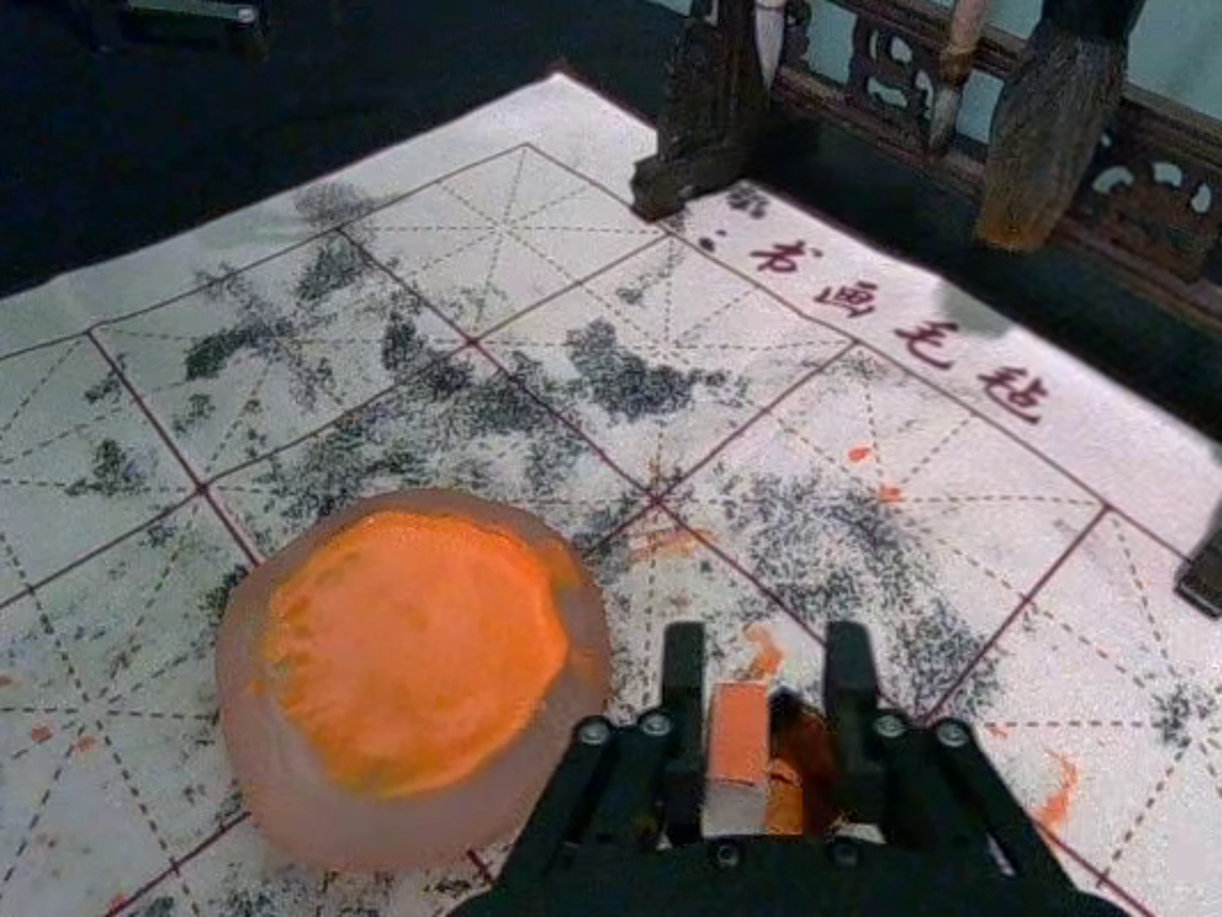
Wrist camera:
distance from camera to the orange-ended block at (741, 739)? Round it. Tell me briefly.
In this image, the depth of the orange-ended block at (741, 739) is roughly 14 cm.
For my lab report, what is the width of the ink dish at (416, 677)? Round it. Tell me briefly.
Measured across, the ink dish at (416, 677) comes to 9 cm.
